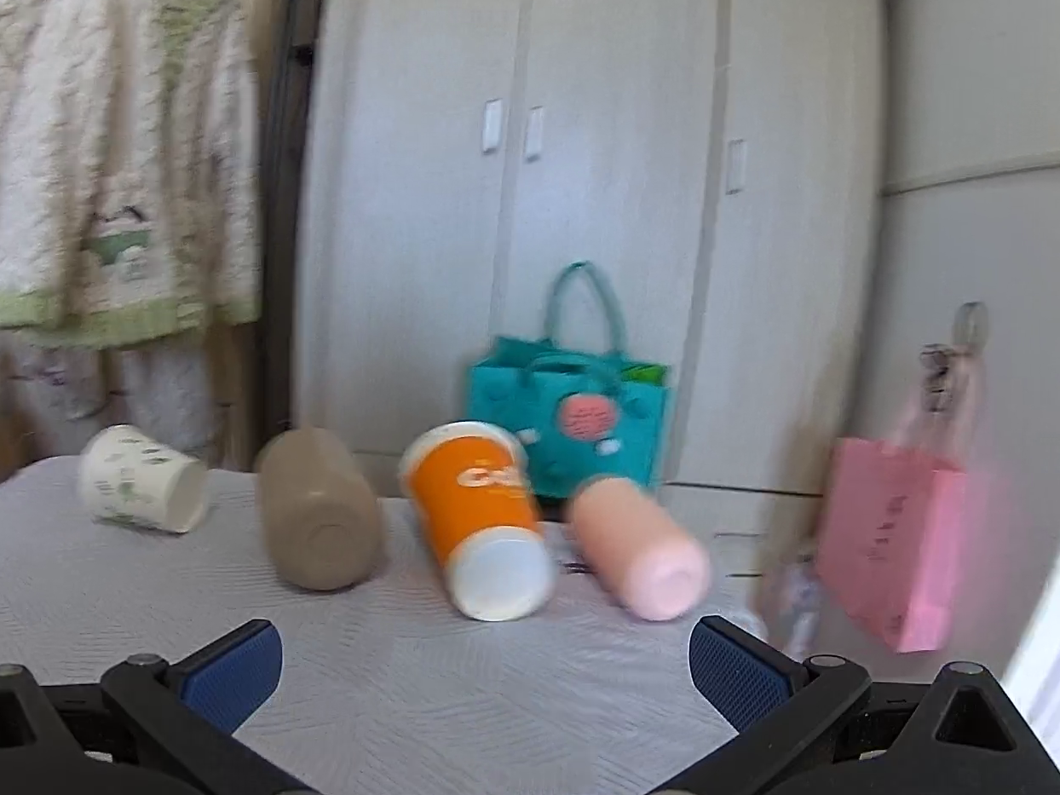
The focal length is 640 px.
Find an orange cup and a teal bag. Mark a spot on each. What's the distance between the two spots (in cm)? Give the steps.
Orange cup: pixel (463, 481), depth ≈ 39.8 cm
Teal bag: pixel (586, 415), depth ≈ 89.6 cm
Offset across the image ≈ 18.5 cm
Depth offset = 89.6 - 39.8 = 49.8 cm
Distance = sqrt(offset across the image^2 + depth offset^2) = sqrt(18.5^2 + 49.8^2) = 53.1 cm
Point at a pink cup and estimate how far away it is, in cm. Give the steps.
Location: (634, 546)
Edge pixels: (602, 584), (669, 516)
Apparent size = sqrt((669 - 602)^2 + (584 - 516)^2) = 95 px
True size ≈ 6.1 cm
Depth = focal length * true size / apparent size = 640 * 6.1 / 95 = 41.1 cm
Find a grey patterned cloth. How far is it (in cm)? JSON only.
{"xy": [397, 696], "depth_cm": 29.7}
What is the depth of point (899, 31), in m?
0.803
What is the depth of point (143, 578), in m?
0.359
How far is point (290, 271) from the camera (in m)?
1.235
